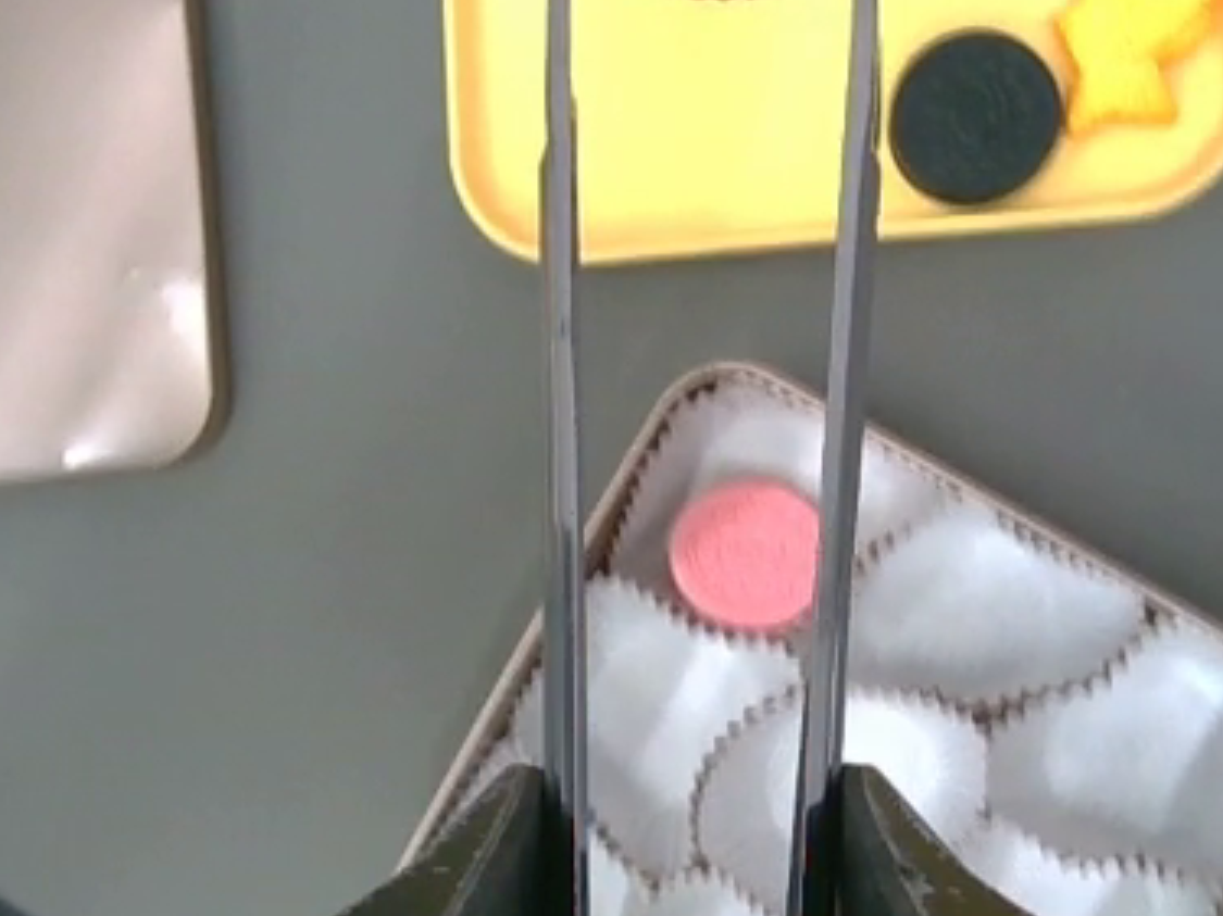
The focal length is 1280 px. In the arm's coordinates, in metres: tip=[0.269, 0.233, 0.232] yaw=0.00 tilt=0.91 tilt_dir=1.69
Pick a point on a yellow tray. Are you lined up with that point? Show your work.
Yellow tray: at (1120, 151)
Going straight down, the gripper lands at: (823, 711)
Offset right in the picture ≈ 0.081 m
Offset up in the picture ≈ 0.153 m
Picture right, in the arm's axes = (cos(yaw), sin(yaw)) = (cos(0.00), sin(0.00)) = (1.000, 0.000)
Picture up, in the arm's axes = (-sin(yaw), cos(yaw)) = (0.000, 1.000)
Move = offset right × picture right + offset up × picture up = 0.081 × (1.000, 0.000) + 0.153 × (0.000, 1.000) = (0.081, 0.153) m
Target = tip + move = (0.269, 0.233) + (0.081, 0.153) = (0.350, 0.386) m
Distance to move = √(0.081² + 0.153²) = 0.173 m
Lined up (within 0.02 m)? 0.173 ≥ 0.02, so no
